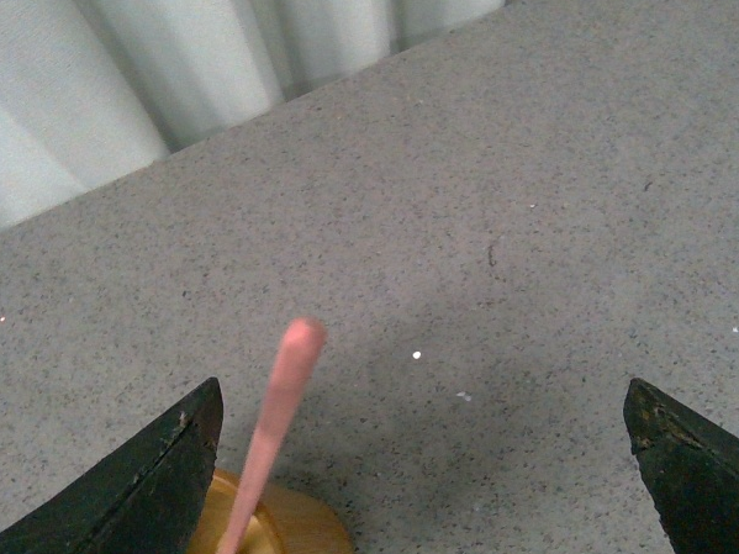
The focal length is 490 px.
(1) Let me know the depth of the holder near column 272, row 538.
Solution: 152 mm
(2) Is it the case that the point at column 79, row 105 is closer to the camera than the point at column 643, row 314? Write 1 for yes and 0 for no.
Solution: 0
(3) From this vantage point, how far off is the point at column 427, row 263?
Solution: 334 mm
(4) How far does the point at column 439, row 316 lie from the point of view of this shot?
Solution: 315 mm
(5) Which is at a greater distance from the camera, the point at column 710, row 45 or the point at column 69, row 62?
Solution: the point at column 710, row 45
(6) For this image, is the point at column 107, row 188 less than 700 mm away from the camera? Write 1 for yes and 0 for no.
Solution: 1
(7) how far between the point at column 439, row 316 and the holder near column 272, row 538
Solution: 189 mm
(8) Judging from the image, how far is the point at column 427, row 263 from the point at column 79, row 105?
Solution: 269 mm
